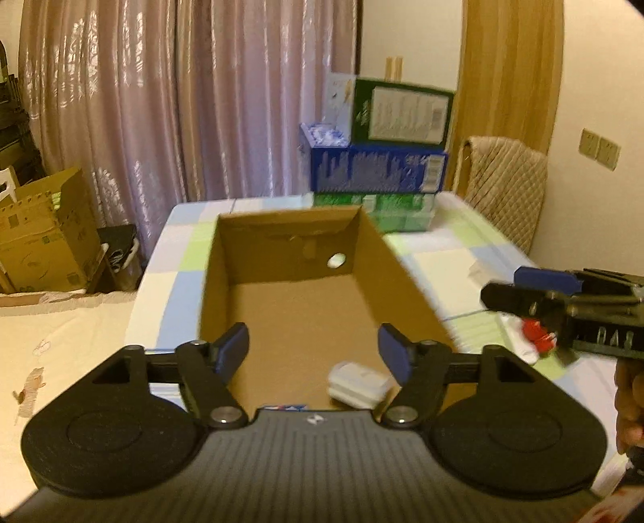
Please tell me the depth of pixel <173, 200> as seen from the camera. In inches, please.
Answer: 59.5 in.
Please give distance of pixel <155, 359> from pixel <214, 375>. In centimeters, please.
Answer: 2.6 cm.
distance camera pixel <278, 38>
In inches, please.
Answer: 45.4 in.
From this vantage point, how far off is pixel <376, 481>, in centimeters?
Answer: 4.1 cm.
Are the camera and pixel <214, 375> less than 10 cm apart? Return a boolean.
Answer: True
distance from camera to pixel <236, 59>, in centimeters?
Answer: 119.7 cm.
